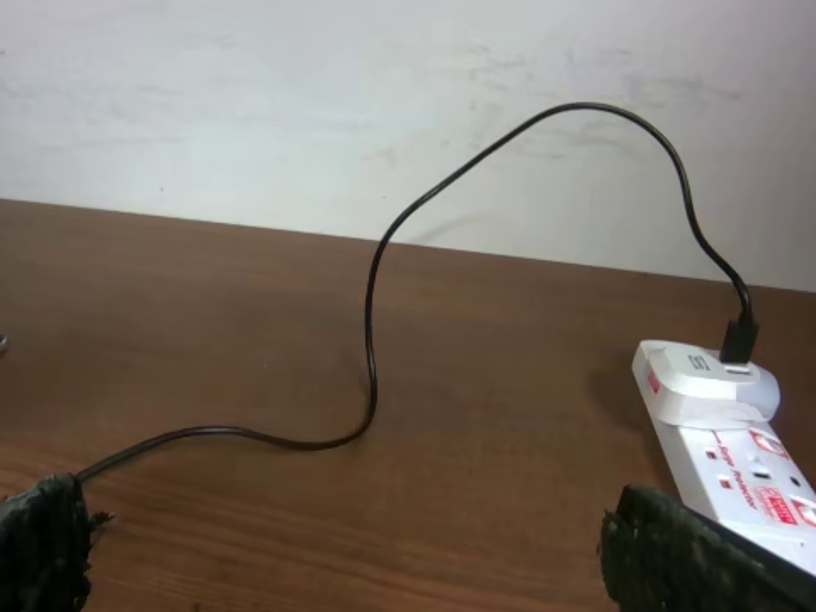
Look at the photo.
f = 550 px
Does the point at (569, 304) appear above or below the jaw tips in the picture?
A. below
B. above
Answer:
B. above
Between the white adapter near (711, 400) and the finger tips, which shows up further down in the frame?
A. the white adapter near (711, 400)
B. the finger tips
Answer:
B. the finger tips
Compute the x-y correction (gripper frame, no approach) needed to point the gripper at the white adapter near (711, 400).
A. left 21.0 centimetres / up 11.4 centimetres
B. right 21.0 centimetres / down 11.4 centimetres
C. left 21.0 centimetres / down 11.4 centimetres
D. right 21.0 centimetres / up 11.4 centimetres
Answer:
B. right 21.0 centimetres / down 11.4 centimetres
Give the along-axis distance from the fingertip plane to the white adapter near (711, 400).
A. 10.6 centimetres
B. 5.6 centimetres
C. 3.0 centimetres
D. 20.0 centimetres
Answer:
D. 20.0 centimetres
